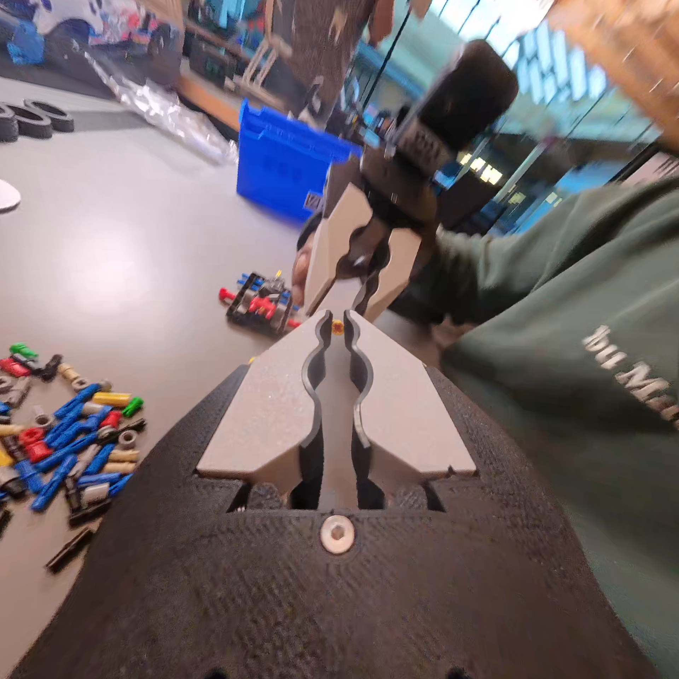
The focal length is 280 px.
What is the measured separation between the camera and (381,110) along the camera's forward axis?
409.4 centimetres

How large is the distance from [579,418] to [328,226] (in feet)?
0.769

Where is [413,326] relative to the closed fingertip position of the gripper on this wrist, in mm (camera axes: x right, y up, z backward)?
(117, 5, -298)

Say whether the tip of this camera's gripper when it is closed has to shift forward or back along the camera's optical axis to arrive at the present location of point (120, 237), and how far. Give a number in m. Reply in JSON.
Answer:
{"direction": "forward", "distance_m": 0.118}

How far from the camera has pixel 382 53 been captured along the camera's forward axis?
450.1cm

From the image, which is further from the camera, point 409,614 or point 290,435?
point 290,435

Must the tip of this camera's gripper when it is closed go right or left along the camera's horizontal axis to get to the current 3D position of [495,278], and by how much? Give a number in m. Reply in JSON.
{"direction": "right", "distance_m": 0.202}

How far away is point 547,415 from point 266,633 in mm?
267

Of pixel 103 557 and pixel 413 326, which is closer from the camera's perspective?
pixel 103 557

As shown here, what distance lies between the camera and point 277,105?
3.431ft

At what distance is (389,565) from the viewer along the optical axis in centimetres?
4.6

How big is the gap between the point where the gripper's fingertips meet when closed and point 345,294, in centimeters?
27.3

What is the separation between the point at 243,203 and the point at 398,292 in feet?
1.259

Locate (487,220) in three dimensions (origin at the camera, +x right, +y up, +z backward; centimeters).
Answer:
(173.1, 138.5, -332.5)

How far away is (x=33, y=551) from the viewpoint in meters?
0.118

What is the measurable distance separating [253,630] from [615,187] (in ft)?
1.504

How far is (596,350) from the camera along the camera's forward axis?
227 millimetres

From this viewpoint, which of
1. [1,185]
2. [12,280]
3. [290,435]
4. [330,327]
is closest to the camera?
[290,435]

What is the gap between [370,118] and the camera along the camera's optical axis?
3.910 metres

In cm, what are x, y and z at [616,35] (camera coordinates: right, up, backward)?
(336.7, 369.4, -345.8)

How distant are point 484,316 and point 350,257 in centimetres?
24.7

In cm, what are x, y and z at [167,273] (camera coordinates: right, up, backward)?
(-16.3, 6.2, -26.9)

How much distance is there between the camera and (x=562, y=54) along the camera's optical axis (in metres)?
4.037

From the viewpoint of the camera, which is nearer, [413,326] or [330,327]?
[330,327]

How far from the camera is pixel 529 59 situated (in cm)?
430.0

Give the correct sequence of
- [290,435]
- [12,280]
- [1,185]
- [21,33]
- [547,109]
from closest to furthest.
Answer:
1. [290,435]
2. [12,280]
3. [1,185]
4. [21,33]
5. [547,109]

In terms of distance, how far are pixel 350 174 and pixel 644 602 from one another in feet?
1.007
